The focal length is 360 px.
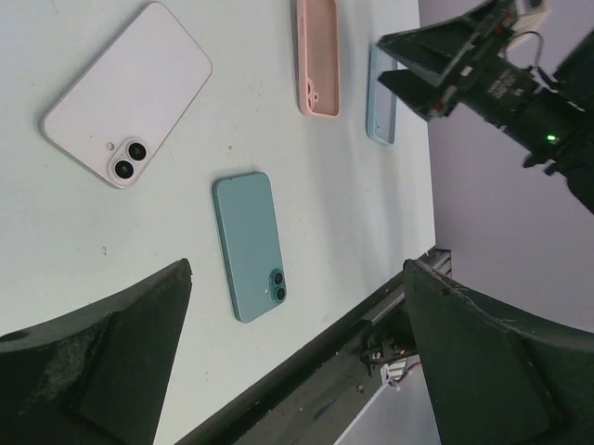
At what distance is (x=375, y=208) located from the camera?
576mm

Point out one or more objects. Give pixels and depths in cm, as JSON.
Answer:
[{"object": "pale phone", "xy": [125, 93], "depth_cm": 27.2}]

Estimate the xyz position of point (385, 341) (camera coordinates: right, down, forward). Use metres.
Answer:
(0.137, 0.187, 0.579)

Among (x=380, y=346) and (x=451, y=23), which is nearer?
(x=451, y=23)

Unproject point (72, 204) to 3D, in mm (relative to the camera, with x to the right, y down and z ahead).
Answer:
(-156, -14, 246)

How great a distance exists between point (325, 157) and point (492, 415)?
1.352 feet

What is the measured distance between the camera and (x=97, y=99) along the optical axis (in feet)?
0.840

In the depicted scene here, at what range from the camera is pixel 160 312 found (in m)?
0.117

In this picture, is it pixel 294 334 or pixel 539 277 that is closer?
pixel 294 334

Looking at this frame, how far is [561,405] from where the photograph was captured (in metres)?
0.060

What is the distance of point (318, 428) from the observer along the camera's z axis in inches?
18.23

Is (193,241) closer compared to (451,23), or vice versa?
(193,241)

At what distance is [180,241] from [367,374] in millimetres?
381

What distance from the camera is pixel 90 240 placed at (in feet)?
0.837

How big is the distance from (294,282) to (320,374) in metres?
0.134

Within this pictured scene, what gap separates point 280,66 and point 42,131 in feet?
0.828

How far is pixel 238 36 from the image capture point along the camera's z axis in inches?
13.92

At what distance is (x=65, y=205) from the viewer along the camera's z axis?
9.54 inches
